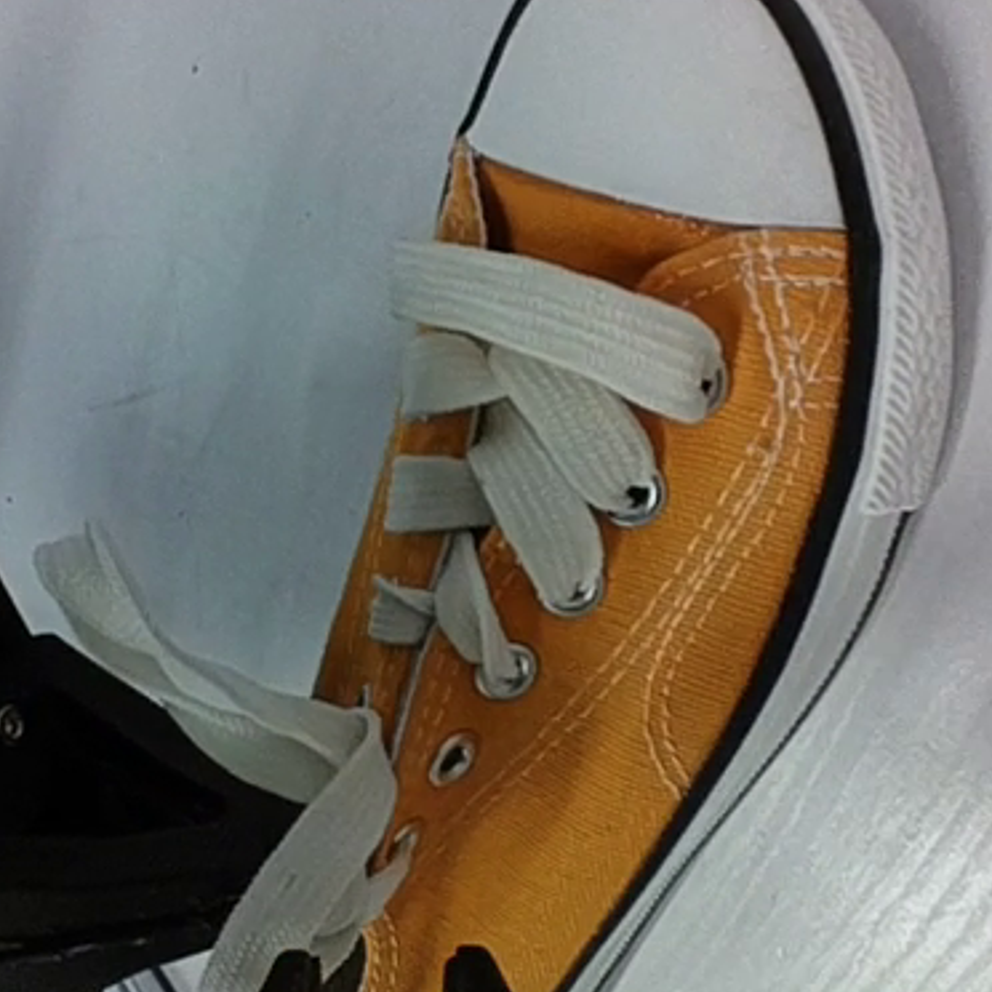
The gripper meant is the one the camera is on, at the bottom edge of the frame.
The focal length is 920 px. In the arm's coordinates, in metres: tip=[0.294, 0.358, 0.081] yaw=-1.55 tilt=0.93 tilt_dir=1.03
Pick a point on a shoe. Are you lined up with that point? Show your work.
Shoe: at (662, 454)
Going straight down, the gripper lands at: (674, 841)
Gap right in the image ≈ 0.004 m
Gap up in the image ≈ 0.059 m
Image right, in the arm's axes = (cos(yaw), sin(yaw)) = (cos(-1.55), sin(-1.55)) = (0.021, -1.000)
Image up, in the arm's axes = (-sin(yaw), cos(yaw)) = (1.000, 0.021)
Move = gap right * image right + gap up * image up = 0.004 * (0.021, -1.000) + 0.059 * (1.000, 0.021) = (0.059, -0.003) m
Goal = tip + move = (0.294, 0.358) + (0.059, -0.003) = (0.353, 0.355) m
Distance to move = sqrt(0.059^2 + (-0.003)^2) = 0.059 m
Lined up (within 0.02 m)? 0.059 >= 0.02, so no
